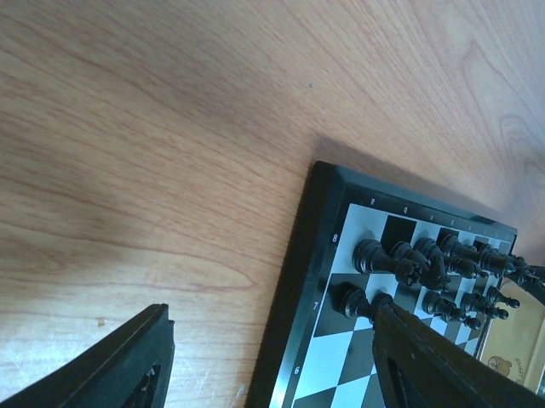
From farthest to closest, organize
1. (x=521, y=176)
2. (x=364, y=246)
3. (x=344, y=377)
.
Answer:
(x=521, y=176) > (x=344, y=377) > (x=364, y=246)

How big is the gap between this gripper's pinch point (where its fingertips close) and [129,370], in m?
0.039

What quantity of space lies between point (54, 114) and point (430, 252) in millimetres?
188

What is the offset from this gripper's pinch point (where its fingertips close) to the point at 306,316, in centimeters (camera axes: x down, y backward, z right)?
(1.4, -5.2, 1.5)

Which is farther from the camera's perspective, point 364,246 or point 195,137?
point 364,246

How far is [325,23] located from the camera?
13.7 centimetres

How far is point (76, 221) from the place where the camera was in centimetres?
9.7

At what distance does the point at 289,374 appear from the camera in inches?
5.84

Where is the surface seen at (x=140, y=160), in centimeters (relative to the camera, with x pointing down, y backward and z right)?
(-1.4, -10.4, -4.0)

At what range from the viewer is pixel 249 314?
148mm

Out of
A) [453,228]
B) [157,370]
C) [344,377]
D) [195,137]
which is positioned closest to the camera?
[157,370]

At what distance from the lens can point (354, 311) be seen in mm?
155

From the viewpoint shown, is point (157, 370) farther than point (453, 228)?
No

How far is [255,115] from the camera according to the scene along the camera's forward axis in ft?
0.415

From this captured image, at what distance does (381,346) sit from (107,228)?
8.9 cm

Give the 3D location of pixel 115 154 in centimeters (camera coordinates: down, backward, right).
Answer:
(-1.5, -9.9, -4.6)

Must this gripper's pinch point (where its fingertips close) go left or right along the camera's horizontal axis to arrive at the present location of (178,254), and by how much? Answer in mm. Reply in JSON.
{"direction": "left", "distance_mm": 34}

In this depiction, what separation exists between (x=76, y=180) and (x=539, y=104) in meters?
0.398

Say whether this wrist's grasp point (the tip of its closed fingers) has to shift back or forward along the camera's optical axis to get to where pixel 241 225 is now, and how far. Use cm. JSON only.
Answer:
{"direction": "forward", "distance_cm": 3.9}

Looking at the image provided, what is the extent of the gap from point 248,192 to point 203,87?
0.043 meters

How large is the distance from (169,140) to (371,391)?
18.9cm

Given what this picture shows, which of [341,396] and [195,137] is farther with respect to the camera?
[341,396]

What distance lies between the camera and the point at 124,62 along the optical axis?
9.5 centimetres

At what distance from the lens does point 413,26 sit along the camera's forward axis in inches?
6.81

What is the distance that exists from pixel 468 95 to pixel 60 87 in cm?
24.2

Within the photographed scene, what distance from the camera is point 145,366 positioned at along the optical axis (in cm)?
8.3

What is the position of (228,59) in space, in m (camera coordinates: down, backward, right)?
(-0.050, -0.114, -0.014)
